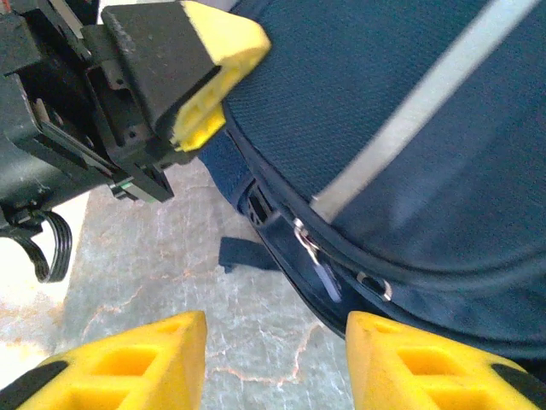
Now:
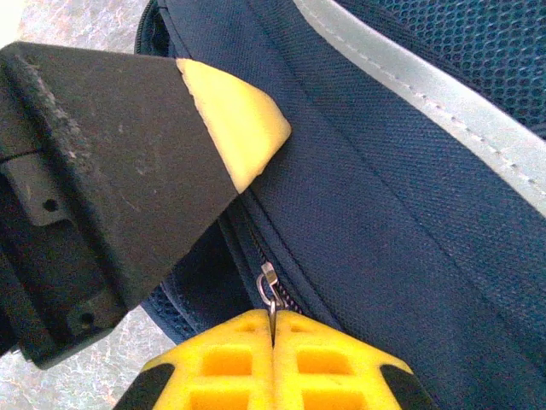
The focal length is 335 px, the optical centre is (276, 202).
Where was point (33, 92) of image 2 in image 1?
moved
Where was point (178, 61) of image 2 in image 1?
moved
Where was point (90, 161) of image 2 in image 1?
moved
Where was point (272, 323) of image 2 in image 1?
moved
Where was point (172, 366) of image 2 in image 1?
on the gripper
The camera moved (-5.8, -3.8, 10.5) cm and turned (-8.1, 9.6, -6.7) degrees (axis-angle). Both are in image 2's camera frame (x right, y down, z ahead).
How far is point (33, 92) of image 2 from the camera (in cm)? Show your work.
Match in image 1: it moved, so can't triangulate
Estimated depth ≈ 6.8 cm
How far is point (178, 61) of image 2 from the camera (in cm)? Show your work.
Match in image 1: it moved, so can't triangulate
Estimated depth ≈ 8.4 cm
